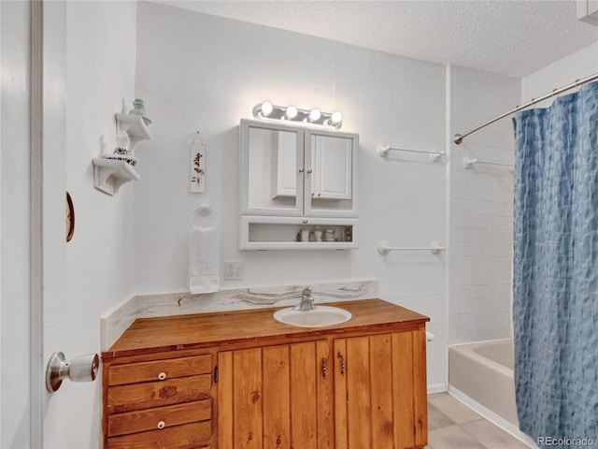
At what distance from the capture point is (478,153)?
8.44 ft

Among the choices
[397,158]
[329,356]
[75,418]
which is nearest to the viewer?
[75,418]

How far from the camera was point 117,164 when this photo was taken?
1220 mm

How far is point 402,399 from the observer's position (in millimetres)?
1721

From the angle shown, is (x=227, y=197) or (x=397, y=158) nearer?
(x=227, y=197)

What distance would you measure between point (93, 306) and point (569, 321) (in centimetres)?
224

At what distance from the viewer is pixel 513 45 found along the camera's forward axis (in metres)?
2.26

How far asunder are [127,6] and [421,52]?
6.24 ft

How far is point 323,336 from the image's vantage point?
1600 mm

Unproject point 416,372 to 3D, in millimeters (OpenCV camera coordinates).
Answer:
(633, 800, 1754)

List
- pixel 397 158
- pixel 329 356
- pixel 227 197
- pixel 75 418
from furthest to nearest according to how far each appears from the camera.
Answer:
1. pixel 397 158
2. pixel 227 197
3. pixel 329 356
4. pixel 75 418

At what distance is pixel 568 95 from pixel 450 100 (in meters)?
0.85

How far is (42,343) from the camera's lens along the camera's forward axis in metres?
0.49

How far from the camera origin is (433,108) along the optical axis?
97.4 inches

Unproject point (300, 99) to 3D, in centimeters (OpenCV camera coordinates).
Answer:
(1, -82, 214)

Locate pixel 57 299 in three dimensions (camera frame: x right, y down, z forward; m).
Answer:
(-0.40, 0.13, 0.54)

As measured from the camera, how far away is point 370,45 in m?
2.27

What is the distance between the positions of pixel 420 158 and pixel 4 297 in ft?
8.05

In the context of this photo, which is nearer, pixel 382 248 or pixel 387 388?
pixel 387 388

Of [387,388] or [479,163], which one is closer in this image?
[387,388]

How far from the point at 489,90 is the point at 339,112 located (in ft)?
4.60

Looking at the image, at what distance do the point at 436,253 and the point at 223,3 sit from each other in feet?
7.12

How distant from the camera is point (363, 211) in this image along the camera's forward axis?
7.40ft
